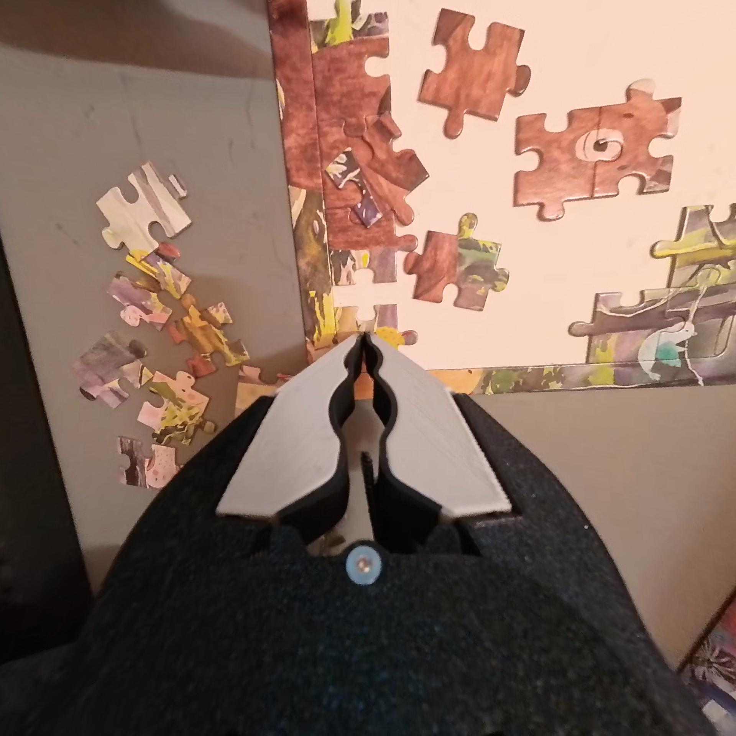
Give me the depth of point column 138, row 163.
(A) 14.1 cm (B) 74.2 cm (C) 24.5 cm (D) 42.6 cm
(A) 14.1 cm
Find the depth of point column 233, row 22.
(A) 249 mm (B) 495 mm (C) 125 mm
(C) 125 mm
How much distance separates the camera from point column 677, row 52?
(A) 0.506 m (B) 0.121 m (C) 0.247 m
(B) 0.121 m
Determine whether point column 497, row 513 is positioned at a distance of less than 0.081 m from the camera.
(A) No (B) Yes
(B) Yes
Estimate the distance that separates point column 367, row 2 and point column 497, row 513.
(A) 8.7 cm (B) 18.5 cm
(B) 18.5 cm
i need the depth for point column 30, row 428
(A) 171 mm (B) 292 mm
(A) 171 mm
